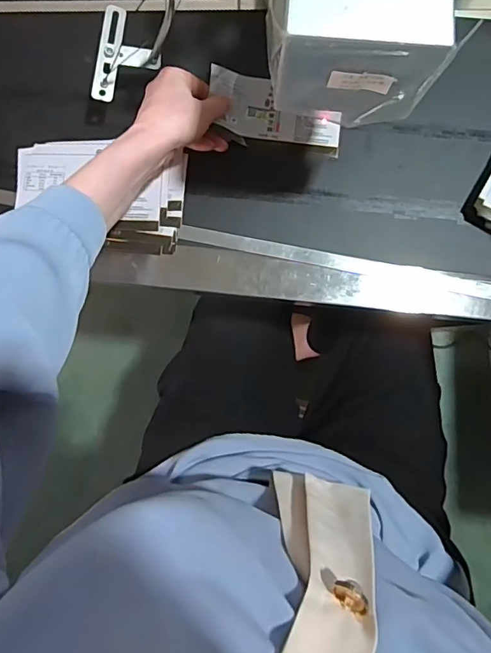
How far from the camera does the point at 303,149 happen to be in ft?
1.646

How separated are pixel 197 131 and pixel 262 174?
0.090 meters

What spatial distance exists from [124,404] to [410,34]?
41.92 inches

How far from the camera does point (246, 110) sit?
1.652 ft

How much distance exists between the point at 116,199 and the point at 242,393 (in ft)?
1.110

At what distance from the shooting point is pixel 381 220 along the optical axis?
51.3 centimetres

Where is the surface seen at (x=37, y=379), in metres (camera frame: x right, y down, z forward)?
(-0.147, 0.032, 0.361)

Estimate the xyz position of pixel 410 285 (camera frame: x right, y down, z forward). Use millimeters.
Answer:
(172, -49, 510)

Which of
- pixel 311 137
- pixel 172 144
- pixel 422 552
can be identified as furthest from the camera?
pixel 422 552

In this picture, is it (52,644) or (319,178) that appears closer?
(52,644)

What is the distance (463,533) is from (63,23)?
1.240 metres

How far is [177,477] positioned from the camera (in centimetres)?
57.6

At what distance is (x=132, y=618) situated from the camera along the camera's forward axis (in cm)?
27.9

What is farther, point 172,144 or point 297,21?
point 172,144

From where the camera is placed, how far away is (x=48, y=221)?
0.364 m

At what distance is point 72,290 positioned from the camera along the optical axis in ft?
1.287

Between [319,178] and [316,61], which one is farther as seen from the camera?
[319,178]

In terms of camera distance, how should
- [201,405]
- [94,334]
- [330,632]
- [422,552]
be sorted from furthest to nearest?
[94,334] > [201,405] > [422,552] > [330,632]

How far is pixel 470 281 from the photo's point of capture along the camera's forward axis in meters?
0.510

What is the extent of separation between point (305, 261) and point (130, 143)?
211 mm

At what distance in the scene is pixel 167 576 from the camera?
30.4cm

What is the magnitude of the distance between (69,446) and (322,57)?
106.5 centimetres

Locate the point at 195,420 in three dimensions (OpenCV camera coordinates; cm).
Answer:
(-6.5, 10.8, 66.3)
